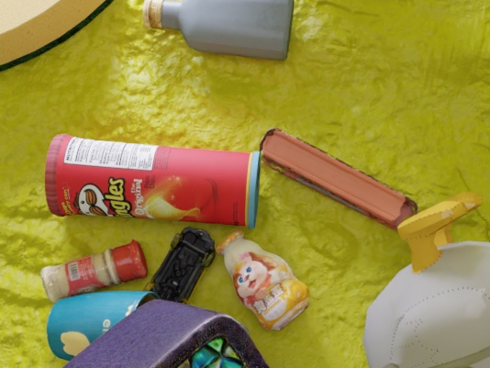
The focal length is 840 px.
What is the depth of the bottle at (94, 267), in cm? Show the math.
Edge pixels: (43, 287), (144, 256)
Physical size across the line of sight ~ 11.2 cm
Size in pixels = sqrt((144 - 43)**2 + (287 - 256)**2) = 106 px
Distance = focal length * physical size / size in pixels = 840 * 11.2 / 106 = 88.8 cm
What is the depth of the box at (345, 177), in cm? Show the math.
Edge pixels: (260, 141), (411, 216)
Physical size across the line of sight ~ 17.9 cm
Size in pixels = sqrt((411 - 260)**2 + (216 - 141)**2) = 169 px
Distance = focal length * physical size / size in pixels = 840 * 17.9 / 169 = 89.0 cm
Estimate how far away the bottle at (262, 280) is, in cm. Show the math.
Edge pixels: (225, 238), (295, 318)
Physical size across the line of sight ~ 11.0 cm
Size in pixels = sqrt((295 - 225)**2 + (318 - 238)**2) = 106 px
Distance = focal length * physical size / size in pixels = 840 * 11.0 / 106 = 87.2 cm
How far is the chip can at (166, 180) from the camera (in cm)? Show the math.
Edge pixels: (45, 173), (258, 187)
Physical size across the line of sight ~ 22.5 cm
Size in pixels = sqrt((258 - 45)**2 + (187 - 173)**2) = 213 px
Distance = focal length * physical size / size in pixels = 840 * 22.5 / 213 = 88.7 cm
